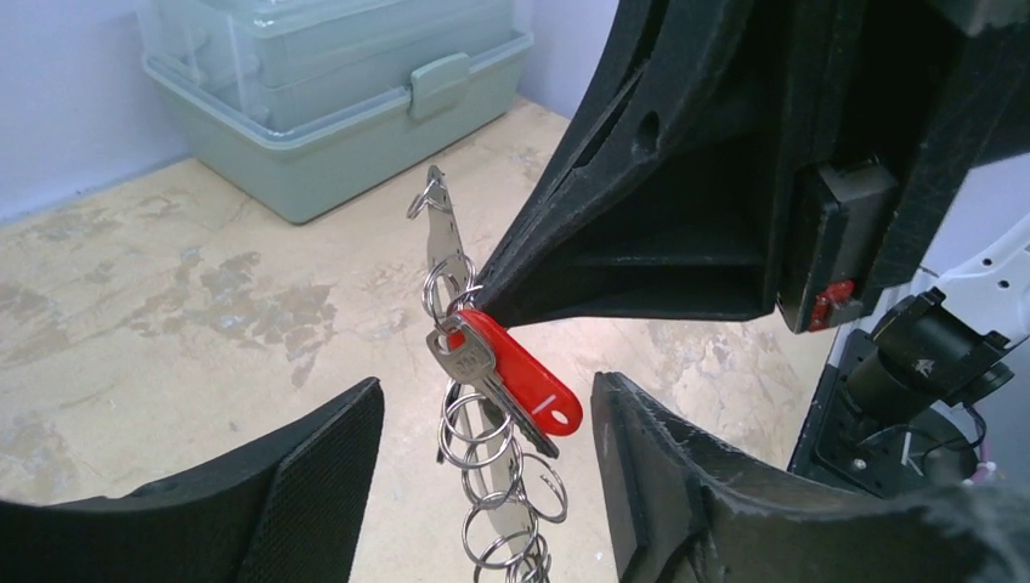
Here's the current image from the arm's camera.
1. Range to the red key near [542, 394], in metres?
Around 0.149 metres.
